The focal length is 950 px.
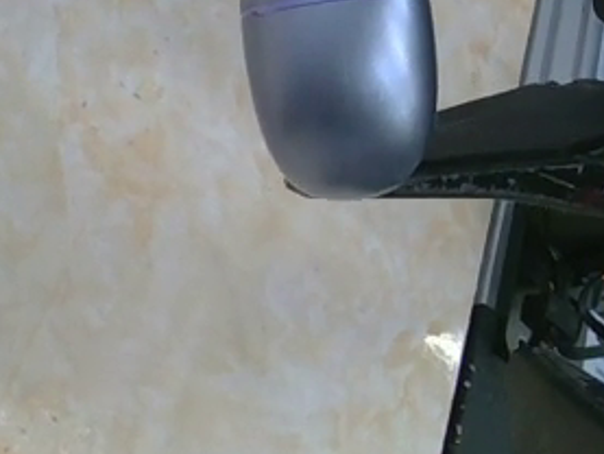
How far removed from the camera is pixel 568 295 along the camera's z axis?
55.2 cm

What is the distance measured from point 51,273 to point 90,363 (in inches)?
1.43

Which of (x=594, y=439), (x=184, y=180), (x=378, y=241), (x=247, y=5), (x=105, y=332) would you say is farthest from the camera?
(x=378, y=241)

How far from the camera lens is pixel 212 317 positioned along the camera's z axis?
39.2 centimetres

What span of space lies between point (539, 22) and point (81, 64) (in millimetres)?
361

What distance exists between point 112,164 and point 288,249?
96mm

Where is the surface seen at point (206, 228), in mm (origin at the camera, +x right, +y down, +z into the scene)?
(-42, 1, 402)

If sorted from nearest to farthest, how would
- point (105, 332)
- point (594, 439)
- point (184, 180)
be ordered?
point (594, 439) → point (105, 332) → point (184, 180)

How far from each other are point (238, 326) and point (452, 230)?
167 mm

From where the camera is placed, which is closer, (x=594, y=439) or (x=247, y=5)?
(x=594, y=439)

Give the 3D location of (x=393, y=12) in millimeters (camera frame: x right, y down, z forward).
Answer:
(12, -29, 129)

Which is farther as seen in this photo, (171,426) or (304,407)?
(304,407)

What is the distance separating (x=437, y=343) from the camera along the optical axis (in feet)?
1.596

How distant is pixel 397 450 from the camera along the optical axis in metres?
0.448

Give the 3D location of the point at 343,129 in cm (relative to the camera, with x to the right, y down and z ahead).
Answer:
(0.5, -1.3, 13.1)

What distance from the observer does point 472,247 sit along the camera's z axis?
0.527 meters

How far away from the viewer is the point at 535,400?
135 millimetres

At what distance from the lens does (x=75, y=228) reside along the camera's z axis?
358 millimetres

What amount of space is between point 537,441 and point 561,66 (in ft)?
1.782

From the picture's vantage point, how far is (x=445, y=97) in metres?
0.549

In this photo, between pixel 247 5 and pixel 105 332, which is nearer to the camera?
pixel 247 5

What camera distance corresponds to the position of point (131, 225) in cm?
37.6
